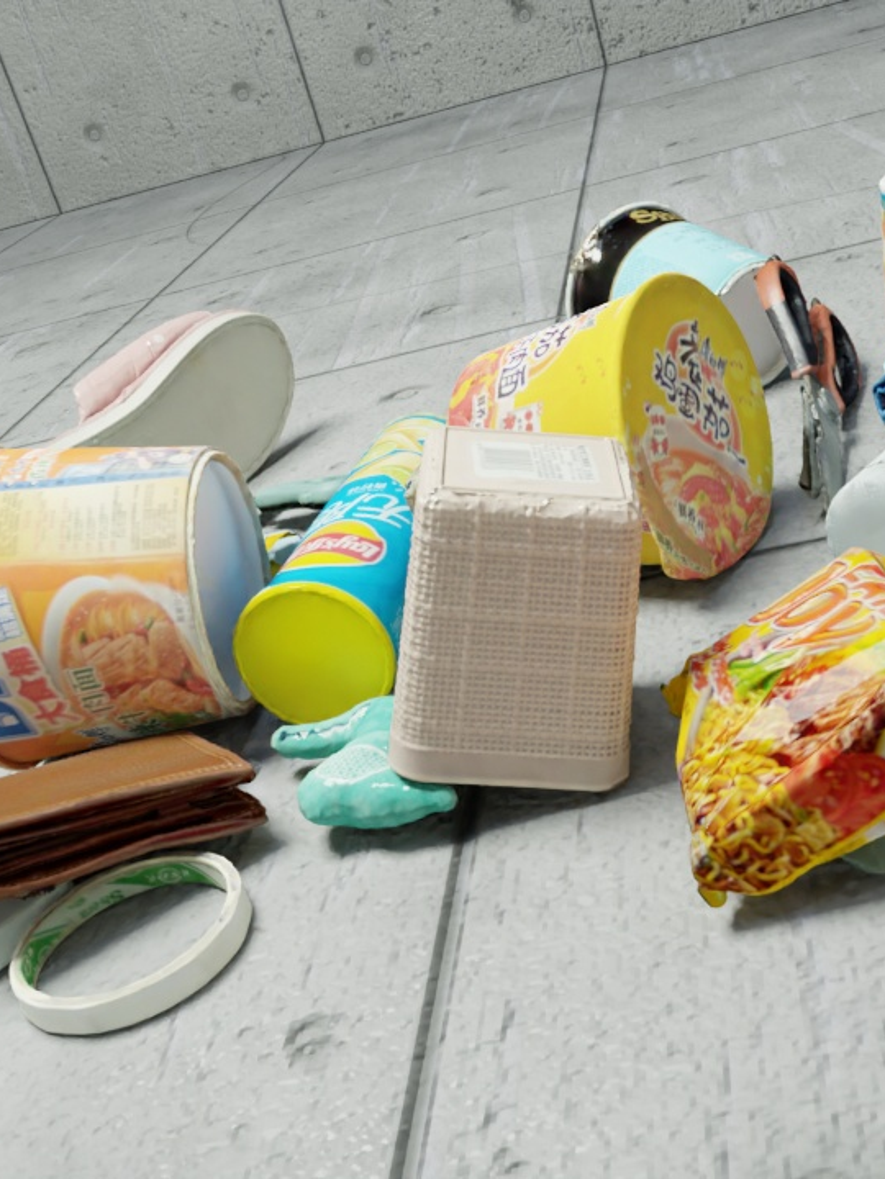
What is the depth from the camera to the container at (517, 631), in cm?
56.1
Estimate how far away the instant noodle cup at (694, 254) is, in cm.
91.9
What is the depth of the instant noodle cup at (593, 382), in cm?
70.9
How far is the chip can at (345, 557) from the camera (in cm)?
72.6
